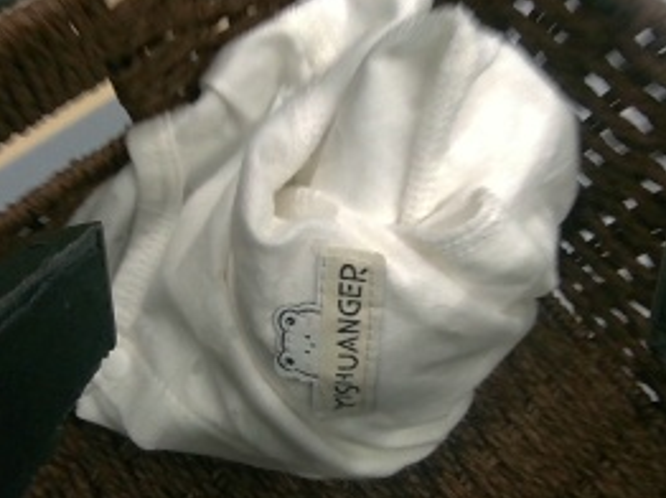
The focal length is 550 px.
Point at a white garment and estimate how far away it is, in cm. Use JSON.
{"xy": [331, 209], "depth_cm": 10.9}
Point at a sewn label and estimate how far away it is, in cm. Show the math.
Position in the image: (352, 268)
Endpoints: (321, 330), (374, 334)
Apparent size = √((374 - 321)² + (334 - 330)²) = 53 px
Actual size ≈ 1.1 cm
Distance from the camera = focal length · actual size / apparent size = 550 · 1.1 / 53 = 11.4 cm
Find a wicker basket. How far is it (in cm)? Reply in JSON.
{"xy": [583, 435], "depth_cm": 17.9}
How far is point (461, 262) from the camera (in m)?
0.111
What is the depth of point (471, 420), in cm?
18.1
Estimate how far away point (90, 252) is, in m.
0.080
